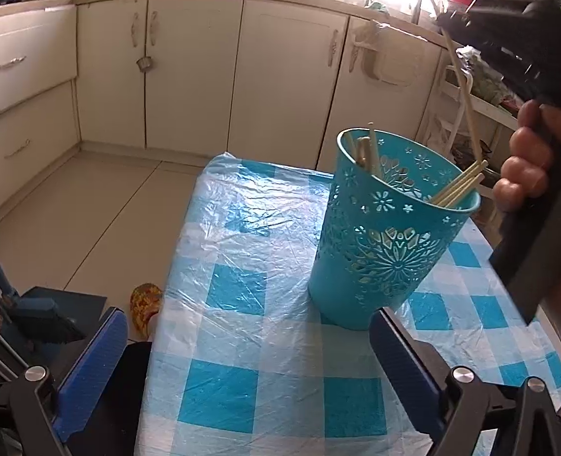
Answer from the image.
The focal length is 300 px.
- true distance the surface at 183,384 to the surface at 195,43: 1.102 m
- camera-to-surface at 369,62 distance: 0.908 m
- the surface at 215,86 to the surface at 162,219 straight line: 0.537 m
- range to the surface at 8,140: 0.704 m
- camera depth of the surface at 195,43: 0.928 m
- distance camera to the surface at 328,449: 0.183 m
